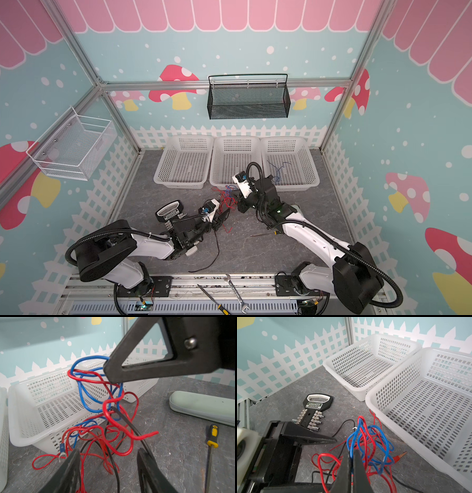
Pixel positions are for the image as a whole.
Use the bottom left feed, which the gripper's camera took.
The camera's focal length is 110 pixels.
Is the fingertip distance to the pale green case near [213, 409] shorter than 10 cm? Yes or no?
No
